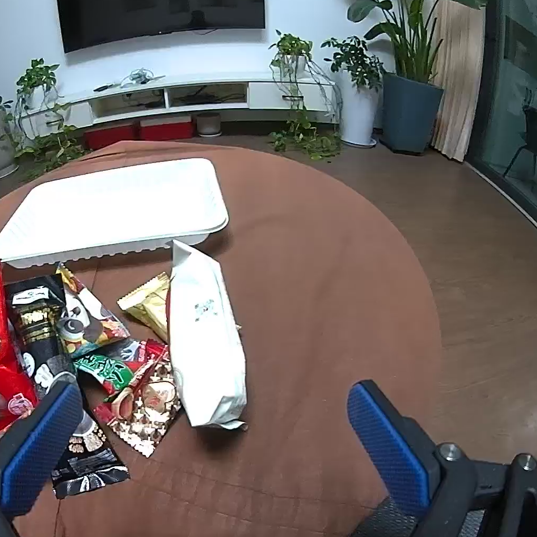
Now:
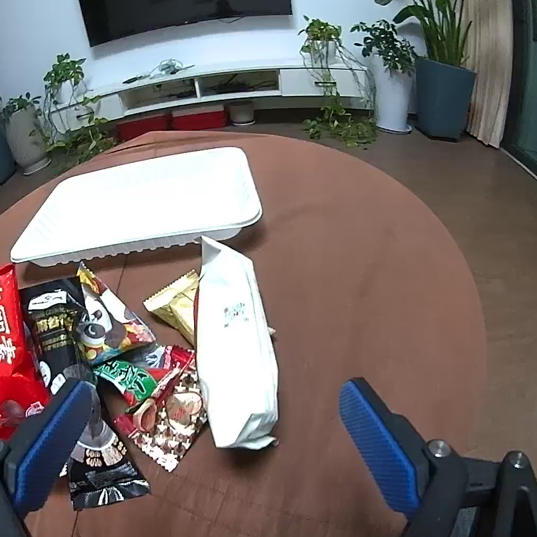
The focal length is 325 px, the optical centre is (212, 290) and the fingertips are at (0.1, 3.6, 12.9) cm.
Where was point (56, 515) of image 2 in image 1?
[40, 506]
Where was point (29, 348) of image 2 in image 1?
[12, 342]
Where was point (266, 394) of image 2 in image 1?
[235, 380]
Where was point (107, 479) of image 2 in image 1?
[88, 466]
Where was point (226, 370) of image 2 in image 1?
[199, 359]
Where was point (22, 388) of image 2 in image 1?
[6, 380]
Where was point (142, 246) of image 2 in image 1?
[114, 250]
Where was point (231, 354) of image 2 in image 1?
[203, 345]
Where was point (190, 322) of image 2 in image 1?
[162, 319]
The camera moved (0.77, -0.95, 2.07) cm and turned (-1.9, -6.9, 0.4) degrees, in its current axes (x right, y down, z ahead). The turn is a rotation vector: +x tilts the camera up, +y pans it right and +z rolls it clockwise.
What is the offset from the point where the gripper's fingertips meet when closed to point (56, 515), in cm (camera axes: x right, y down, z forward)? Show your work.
Same point in image 1: (40, 506)
Lens distortion: too large to triangulate
Depth ≈ 16.3 cm
Right of the camera ≈ -10.7 cm
Down from the camera ≈ 15.5 cm
Offset = (right, down, depth) − fingertips = (-10.7, 15.5, 16.3) − (0.1, 3.6, 12.9) = (-10.8, 11.9, 3.4) cm
Between the fingers? no
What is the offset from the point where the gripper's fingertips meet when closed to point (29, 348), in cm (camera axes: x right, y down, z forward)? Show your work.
Same point in image 1: (12, 342)
Lens distortion: too large to triangulate
Depth ≈ 18.7 cm
Right of the camera ≈ -12.1 cm
Down from the camera ≈ 3.8 cm
Offset = (right, down, depth) − fingertips = (-12.1, 3.8, 18.7) − (0.1, 3.6, 12.9) = (-12.2, 0.2, 5.8) cm
Between the fingers? no
